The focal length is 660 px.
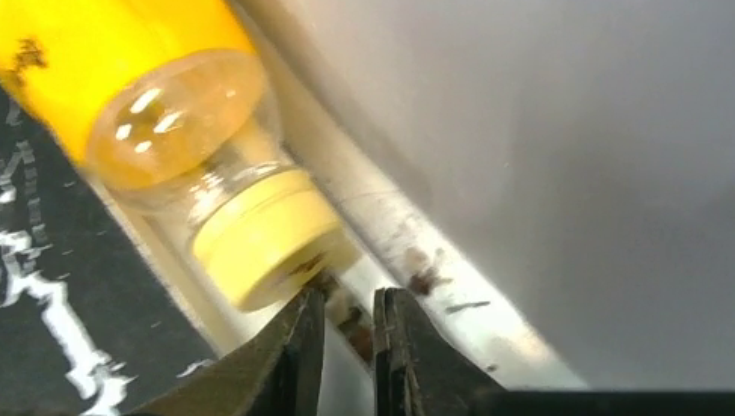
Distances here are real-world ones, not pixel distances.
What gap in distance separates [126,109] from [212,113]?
0.053 feet

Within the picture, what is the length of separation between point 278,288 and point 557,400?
0.338 ft

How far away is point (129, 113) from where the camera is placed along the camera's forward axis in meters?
0.128

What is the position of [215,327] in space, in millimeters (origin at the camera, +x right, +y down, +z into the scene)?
(-34, 27, 145)

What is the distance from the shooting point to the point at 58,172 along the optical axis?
0.165 metres

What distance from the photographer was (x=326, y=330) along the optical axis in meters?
0.140

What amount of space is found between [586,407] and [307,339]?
0.269 ft

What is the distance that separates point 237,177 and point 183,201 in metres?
0.012

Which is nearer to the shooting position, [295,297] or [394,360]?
[394,360]

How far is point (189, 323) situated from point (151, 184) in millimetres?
33

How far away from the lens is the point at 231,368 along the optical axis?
3.63 inches

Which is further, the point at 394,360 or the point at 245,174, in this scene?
the point at 245,174

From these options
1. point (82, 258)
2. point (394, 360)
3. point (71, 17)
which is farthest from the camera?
point (82, 258)

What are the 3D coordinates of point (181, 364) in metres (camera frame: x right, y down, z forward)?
(-0.041, 0.034, 0.144)

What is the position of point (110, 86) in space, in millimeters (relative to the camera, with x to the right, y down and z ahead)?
(-49, -23, 128)

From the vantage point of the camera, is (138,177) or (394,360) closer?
(394,360)

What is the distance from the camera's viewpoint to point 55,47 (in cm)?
13.1

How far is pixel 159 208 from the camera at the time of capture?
0.136 metres

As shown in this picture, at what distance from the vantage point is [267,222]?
12.7 cm

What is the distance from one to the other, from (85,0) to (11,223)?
6.5 centimetres

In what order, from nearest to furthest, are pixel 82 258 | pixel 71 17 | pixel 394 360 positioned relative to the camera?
pixel 394 360
pixel 71 17
pixel 82 258

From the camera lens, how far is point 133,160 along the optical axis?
5.16 inches

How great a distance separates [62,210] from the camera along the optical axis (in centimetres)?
16.1
